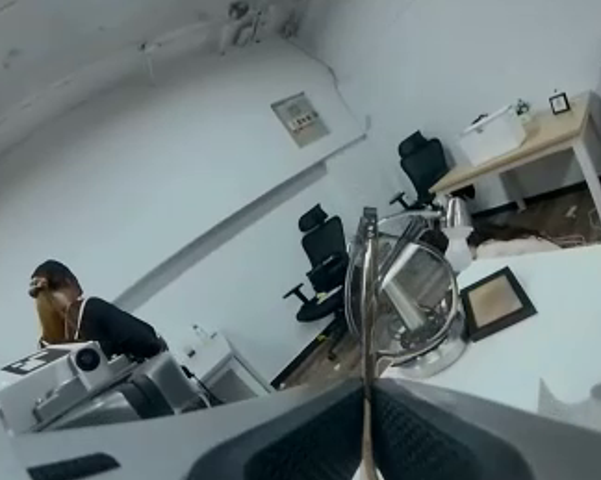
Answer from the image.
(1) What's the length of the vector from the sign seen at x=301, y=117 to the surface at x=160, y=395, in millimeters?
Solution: 3039 millimeters
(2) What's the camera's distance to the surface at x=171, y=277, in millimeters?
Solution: 2297 millimeters
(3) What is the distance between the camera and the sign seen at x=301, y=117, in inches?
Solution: 111.5 inches
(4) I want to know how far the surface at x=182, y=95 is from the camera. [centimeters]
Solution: 248.5 centimeters
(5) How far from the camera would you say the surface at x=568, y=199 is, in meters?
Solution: 1.620 meters
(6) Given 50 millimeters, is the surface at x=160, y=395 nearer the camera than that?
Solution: no
